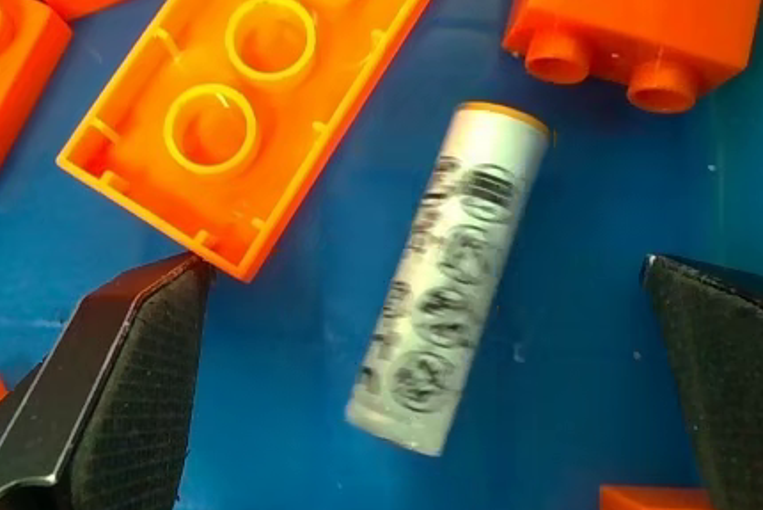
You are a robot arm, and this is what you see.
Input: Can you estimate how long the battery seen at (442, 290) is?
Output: 0.046 m.
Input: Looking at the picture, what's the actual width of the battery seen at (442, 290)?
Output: Around 0.013 m across.
